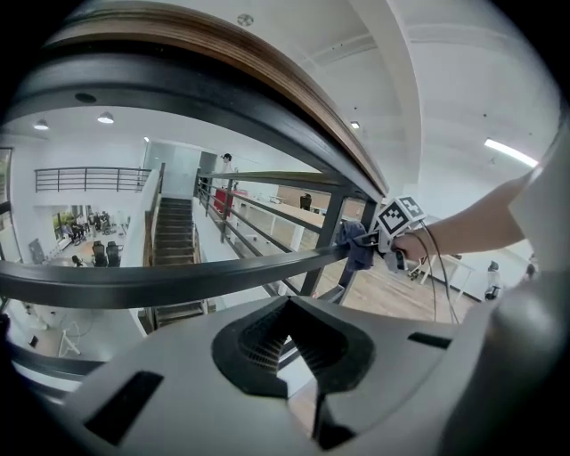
### The point at <220, 148> further away than the point at <188, 231>? (yes/no)
yes

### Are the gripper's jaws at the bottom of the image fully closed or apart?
The gripper's jaws are apart, with a gap between them.

### How far into the scene is the cloth at <359, 247>, counting from the camera? A rough figure will do. Answer in a sentence.
The photo places the cloth at <359, 247> at a depth of 0.4 metres.

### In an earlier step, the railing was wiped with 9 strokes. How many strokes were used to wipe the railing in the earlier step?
9 strokes

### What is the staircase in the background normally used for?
It is normally used for walking between different floor levels.

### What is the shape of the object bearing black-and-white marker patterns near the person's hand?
It is cube-shaped.

